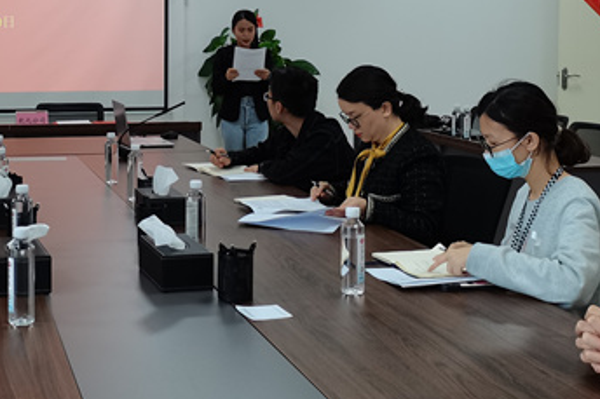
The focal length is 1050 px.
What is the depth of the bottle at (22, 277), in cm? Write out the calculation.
Edge pixels: (21, 238), (20, 328)
Physical size ≈ 19.7 cm
Size in the image = √((21 - 20)² + (328 - 238)²) = 90 px
Depth = focal length · physical size / size in the image = 1050 · 19.7 / 90 = 229.8 cm
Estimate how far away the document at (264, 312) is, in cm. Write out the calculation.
Edge pixels: (240, 314), (289, 312)
Physical size ≈ 11.0 cm
Size in the image = √((289 - 240)² + (314 - 312)²) = 49 px
Depth = focal length · physical size / size in the image = 1050 · 11.0 / 49 = 235.7 cm
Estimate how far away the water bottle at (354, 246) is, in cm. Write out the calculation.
Edge pixels: (353, 206), (352, 296)
Physical size ≈ 22.0 cm
Size in the image = √((353 - 352)² + (296 - 206)²) = 90 px
Depth = focal length · physical size / size in the image = 1050 · 22.0 / 90 = 256.7 cm
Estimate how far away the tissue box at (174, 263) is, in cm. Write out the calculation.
Edge pixels: (138, 262), (214, 262)
Physical size ≈ 18.9 cm
Size in the image = 214 - 138 = 76 px
Depth = focal length · physical size / size in the image = 1050 · 18.9 / 76 = 261.1 cm
